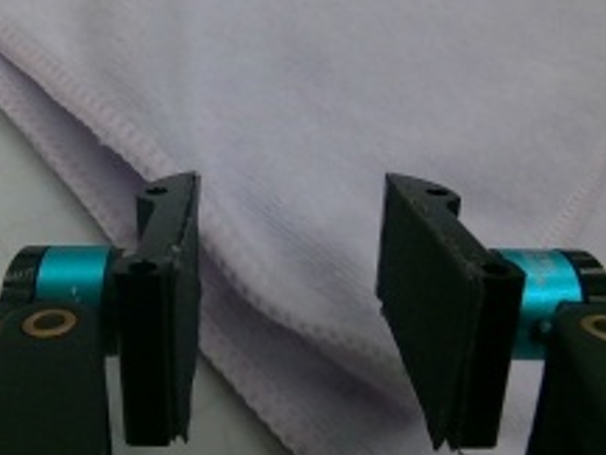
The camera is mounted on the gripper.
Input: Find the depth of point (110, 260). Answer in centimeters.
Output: 7.6 cm
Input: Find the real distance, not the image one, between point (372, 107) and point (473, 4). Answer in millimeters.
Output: 76 mm
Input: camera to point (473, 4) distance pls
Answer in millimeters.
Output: 214 mm
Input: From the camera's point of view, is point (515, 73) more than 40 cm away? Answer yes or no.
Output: no
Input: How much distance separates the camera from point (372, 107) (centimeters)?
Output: 16.8 cm
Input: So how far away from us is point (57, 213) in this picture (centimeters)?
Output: 11.6 cm
